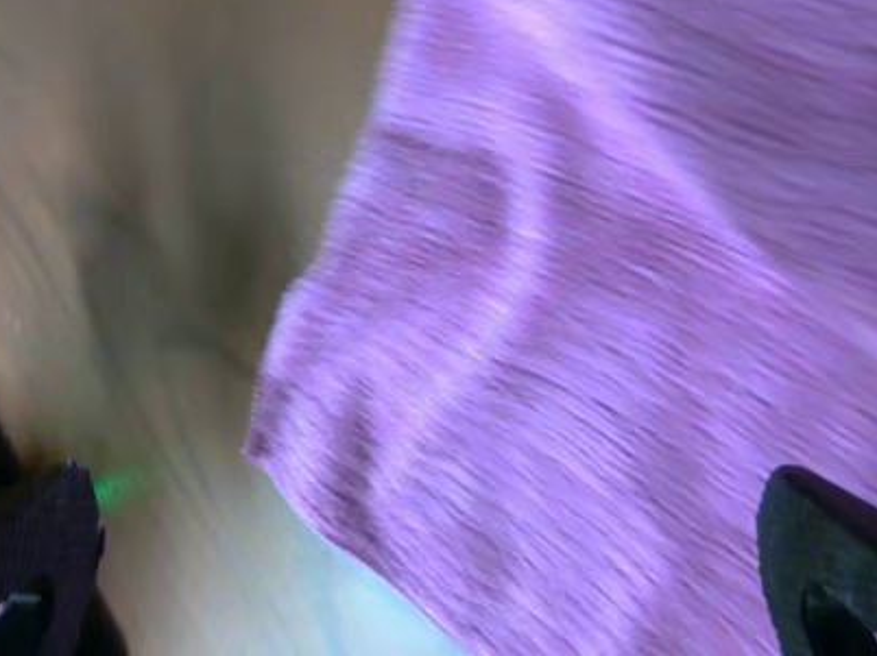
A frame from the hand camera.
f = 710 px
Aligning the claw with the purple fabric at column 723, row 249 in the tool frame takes 7 cm to the right and 1 cm up.
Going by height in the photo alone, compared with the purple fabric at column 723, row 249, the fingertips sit lower.
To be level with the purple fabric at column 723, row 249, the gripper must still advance 8 cm.
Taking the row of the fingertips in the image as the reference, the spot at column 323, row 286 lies above it.
